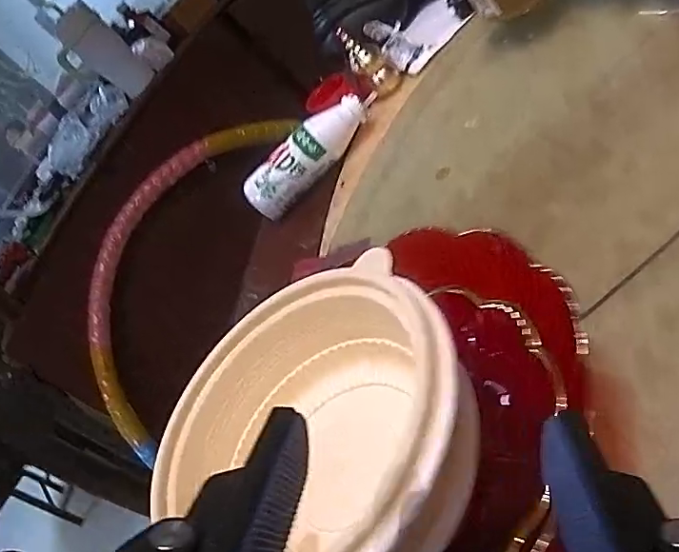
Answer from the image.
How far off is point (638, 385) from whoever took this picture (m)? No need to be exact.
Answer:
approximately 0.25 metres
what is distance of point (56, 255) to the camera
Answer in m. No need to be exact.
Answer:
approximately 1.09 metres
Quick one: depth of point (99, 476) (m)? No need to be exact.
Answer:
approximately 1.20 metres
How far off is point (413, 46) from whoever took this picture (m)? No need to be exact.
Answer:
approximately 0.57 metres
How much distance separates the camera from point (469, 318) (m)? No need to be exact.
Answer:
approximately 0.26 metres
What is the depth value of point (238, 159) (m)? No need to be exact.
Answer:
approximately 1.25 metres
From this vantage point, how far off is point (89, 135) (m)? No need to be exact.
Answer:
approximately 1.16 metres
